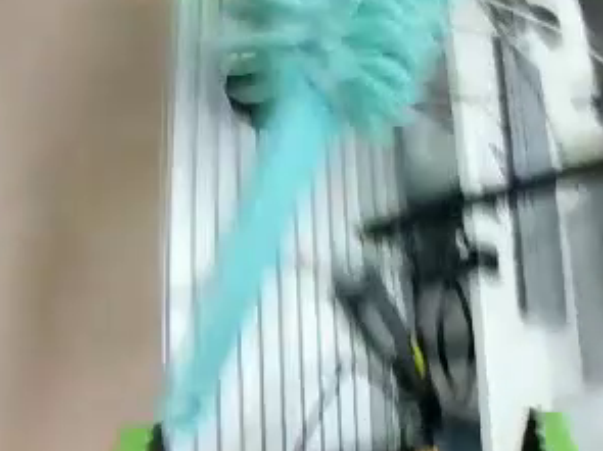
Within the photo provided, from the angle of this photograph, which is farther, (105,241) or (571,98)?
(571,98)

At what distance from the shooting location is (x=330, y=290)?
34.12 inches

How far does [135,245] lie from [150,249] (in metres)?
0.01

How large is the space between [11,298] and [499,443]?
0.66 m

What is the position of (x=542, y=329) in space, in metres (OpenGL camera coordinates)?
(0.343, -0.148, -1.012)

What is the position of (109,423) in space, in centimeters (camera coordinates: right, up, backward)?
(-12.5, -12.8, -46.0)

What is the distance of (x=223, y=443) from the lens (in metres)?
0.70

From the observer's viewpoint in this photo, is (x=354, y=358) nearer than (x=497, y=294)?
Yes

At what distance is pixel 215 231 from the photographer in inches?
29.81

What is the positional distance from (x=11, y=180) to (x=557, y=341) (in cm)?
84.2

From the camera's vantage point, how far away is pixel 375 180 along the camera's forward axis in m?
0.98

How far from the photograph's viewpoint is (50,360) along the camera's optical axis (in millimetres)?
440

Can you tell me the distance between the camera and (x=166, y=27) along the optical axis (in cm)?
57.0

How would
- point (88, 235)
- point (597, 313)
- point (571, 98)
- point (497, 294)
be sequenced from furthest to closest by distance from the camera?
point (571, 98) → point (597, 313) → point (497, 294) → point (88, 235)

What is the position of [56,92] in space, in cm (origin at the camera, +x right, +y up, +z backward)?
(-16.7, 9.1, -48.2)

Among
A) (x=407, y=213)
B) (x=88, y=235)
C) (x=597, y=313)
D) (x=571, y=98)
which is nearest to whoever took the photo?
(x=88, y=235)

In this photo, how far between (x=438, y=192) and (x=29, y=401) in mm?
684

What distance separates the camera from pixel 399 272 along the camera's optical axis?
0.97 m

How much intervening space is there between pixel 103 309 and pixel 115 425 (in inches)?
3.04

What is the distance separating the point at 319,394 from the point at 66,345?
1.374 ft

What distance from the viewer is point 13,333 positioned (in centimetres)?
42.4

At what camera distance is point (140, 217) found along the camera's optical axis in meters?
0.52
